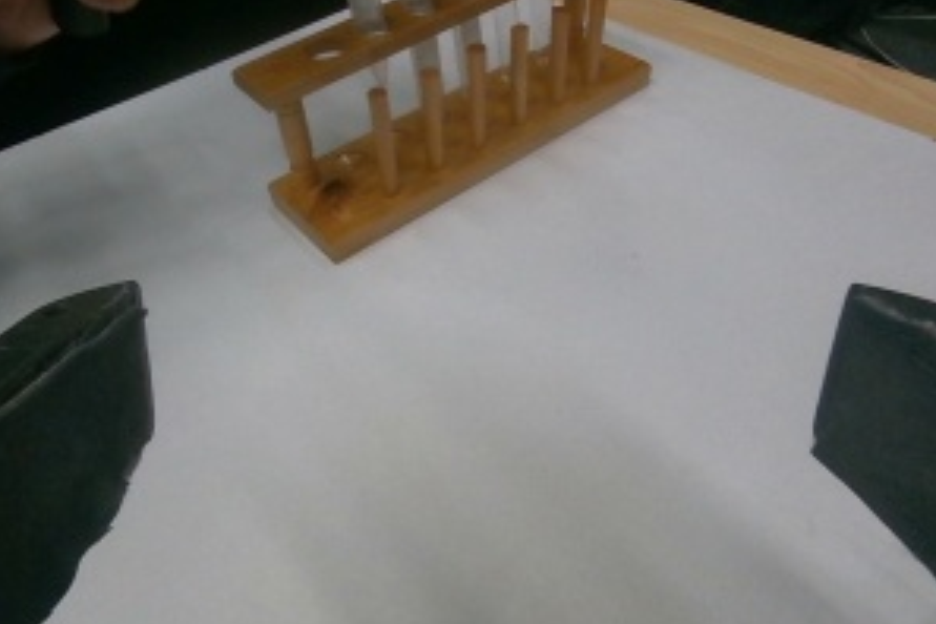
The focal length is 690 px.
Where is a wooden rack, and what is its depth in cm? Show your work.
Position in the image: (354, 190)
Endpoints: (291, 162), (603, 25)
Size in the image = √((603 − 291)² + (162 − 25)²) = 341 px
Actual size ≈ 19.2 cm
Distance = focal length × actual size ÷ size in the image = 690 × 19.2 ÷ 341 = 38.9 cm
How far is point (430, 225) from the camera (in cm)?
36.1
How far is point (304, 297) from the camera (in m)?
0.333
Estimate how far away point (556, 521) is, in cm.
24.1
